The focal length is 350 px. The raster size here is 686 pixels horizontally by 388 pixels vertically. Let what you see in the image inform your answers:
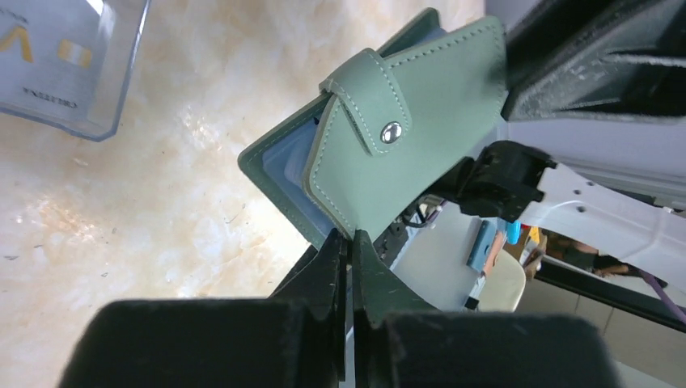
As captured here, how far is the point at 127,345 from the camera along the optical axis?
0.03m

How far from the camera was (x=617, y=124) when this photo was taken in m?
0.60

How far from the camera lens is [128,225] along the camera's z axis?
21.8cm

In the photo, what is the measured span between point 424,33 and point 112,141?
18.1 centimetres

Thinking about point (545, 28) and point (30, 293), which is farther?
point (30, 293)

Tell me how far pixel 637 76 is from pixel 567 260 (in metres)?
4.69

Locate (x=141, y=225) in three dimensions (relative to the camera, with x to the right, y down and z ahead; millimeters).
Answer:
(-134, 20, 224)

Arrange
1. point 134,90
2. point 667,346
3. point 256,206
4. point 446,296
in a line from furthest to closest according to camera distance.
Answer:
point 667,346 > point 446,296 > point 256,206 > point 134,90

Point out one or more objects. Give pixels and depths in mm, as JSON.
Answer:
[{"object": "pale card", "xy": [50, 50], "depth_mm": 145}]

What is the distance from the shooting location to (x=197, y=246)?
0.26 m

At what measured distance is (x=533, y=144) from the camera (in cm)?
73.0

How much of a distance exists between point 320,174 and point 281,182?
0.02 m

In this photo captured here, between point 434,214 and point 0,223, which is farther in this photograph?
point 434,214

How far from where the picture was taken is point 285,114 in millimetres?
292

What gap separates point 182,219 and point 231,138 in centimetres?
6.8

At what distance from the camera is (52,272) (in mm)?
194

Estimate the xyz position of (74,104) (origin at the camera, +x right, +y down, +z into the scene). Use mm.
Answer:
(-123, -40, 155)

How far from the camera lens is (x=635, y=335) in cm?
360.3
